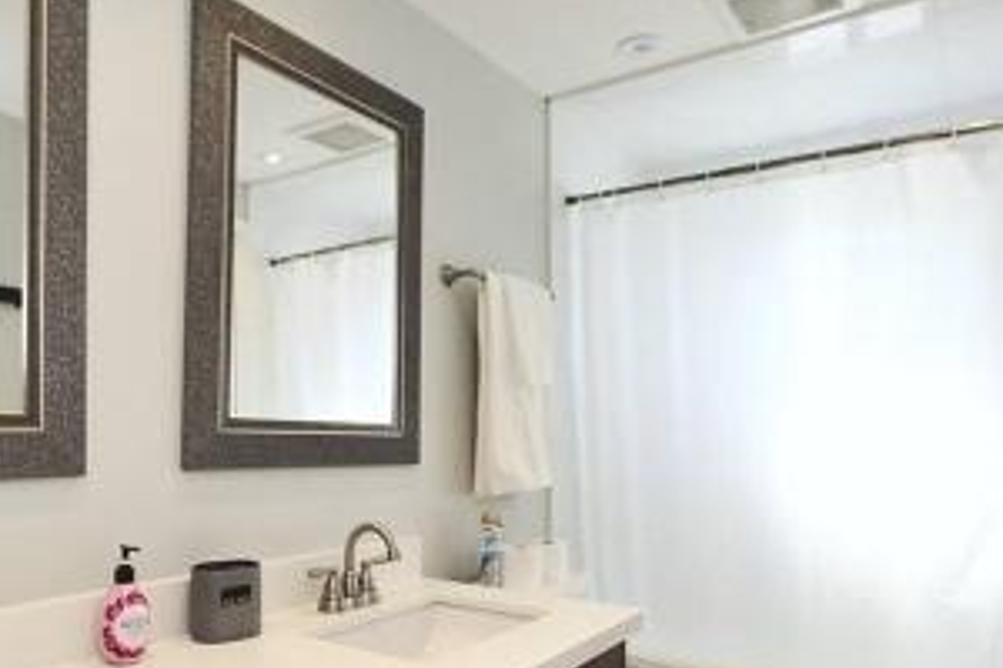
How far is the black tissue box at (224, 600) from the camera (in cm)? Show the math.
Opposite edges: (224, 559), (224, 643)
Real size ≈ 14.4 cm
Apparent size = 643 - 559 = 84 px
Focal length ≈ 780 px
Distance = focal length * real size / apparent size = 780 * 14.4 / 84 = 133.7 cm
